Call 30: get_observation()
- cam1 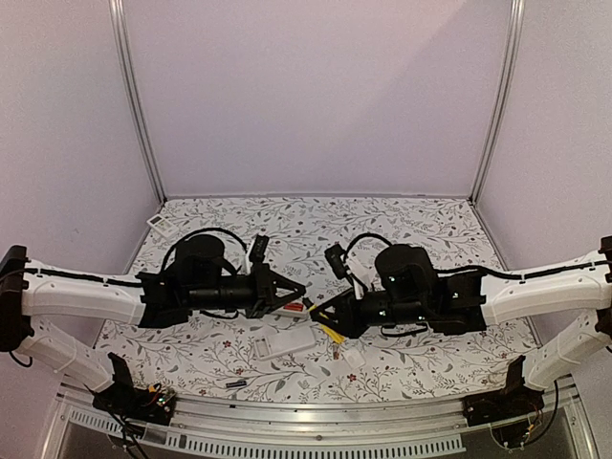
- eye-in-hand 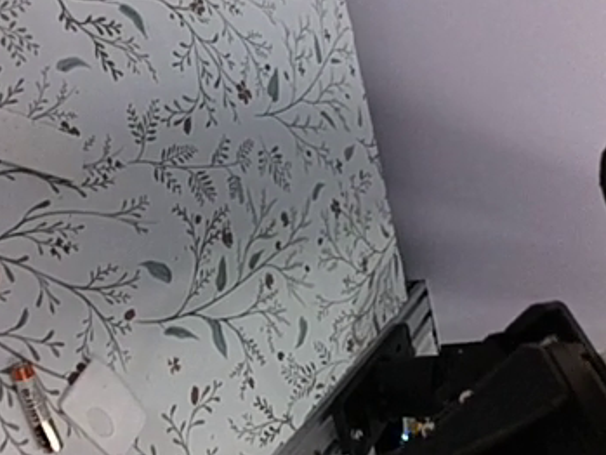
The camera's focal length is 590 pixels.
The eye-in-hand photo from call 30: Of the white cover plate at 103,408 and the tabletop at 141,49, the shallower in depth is the white cover plate.
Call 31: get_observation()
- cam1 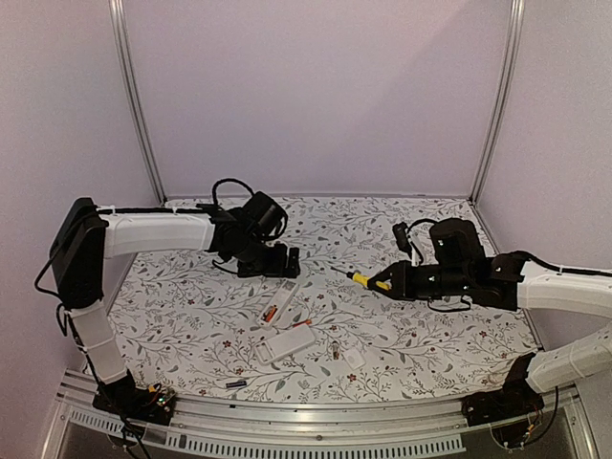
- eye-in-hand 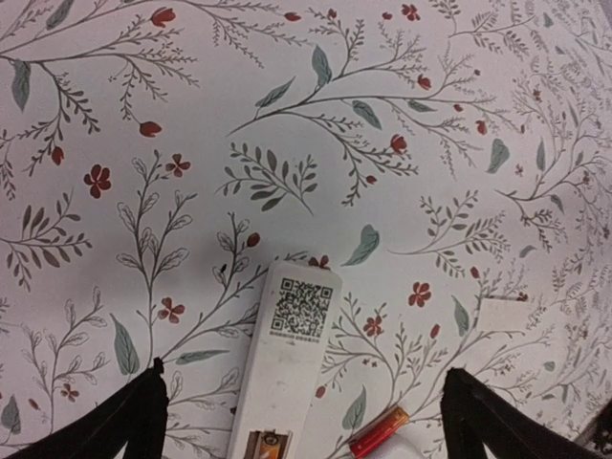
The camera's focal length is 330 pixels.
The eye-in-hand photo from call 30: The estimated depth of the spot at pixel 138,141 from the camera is 13.0 inches.
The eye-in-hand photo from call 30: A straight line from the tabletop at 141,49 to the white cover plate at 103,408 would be 8.2 inches long.
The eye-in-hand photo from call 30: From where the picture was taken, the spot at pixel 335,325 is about 20.6 inches away.
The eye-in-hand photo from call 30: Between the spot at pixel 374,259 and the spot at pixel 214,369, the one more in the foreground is the spot at pixel 214,369.
